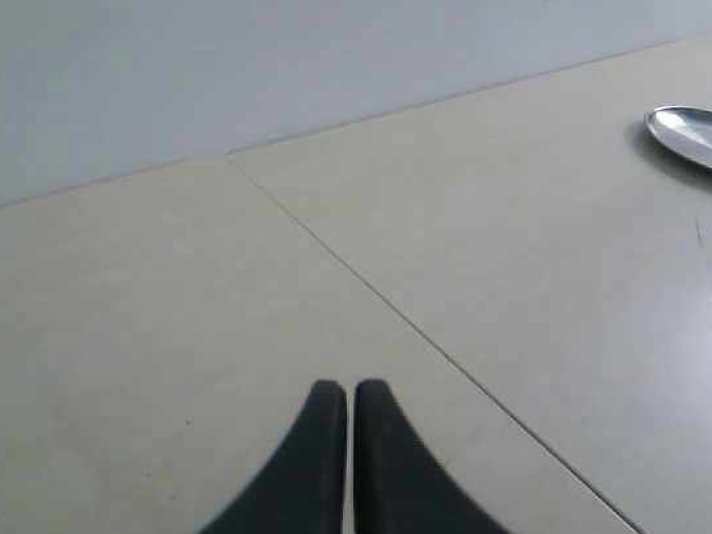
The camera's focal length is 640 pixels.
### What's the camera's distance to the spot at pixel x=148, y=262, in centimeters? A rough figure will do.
53 cm

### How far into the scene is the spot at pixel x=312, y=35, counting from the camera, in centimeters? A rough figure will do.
66 cm

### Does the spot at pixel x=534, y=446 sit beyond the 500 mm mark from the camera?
No

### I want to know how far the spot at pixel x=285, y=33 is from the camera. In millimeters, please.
634 mm

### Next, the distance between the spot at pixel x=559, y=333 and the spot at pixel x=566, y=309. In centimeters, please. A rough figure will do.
3 cm

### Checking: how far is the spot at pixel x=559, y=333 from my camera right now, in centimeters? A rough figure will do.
51 cm

